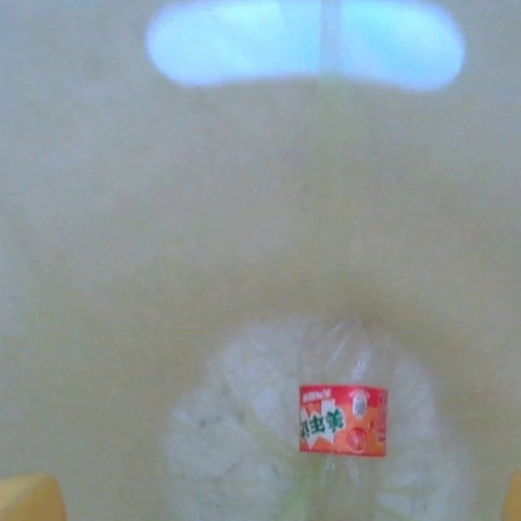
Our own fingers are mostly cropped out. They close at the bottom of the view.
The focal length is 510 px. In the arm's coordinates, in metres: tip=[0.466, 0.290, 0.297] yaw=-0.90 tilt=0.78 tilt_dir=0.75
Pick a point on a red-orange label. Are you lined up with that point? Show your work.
Red-orange label: at (341, 440)
Going straight down, the gripper lands at: (312, 479)
Offset right in the picture ≈ 0.019 m
Offset up in the picture ≈ 0.023 m
Picture right, in the arm's axes = (cos(yaw), sin(yaw)) = (cos(-0.90), sin(-0.90)) = (0.622, -0.783)
Picture up, in the arm's axes = (-sin(yaw), cos(yaw)) = (0.783, 0.622)
Move = offset right × picture right + offset up × picture up = 0.019 × (0.622, -0.783) + 0.023 × (0.783, 0.622) = (0.030, -0.001) m
Target = tip + move = (0.466, 0.290) + (0.030, -0.001) = (0.496, 0.289) m
Length of the move = √(0.030² + (-0.001)²) = 0.030 m
Lined up (within 0.02 m)? 0.030 ≥ 0.02, so no
